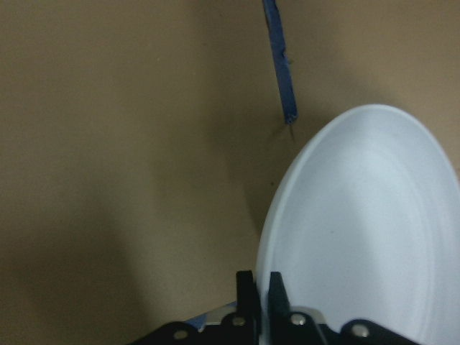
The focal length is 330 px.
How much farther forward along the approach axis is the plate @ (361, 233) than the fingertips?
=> 2.3 inches
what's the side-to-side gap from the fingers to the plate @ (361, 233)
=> 2.8 inches to the right
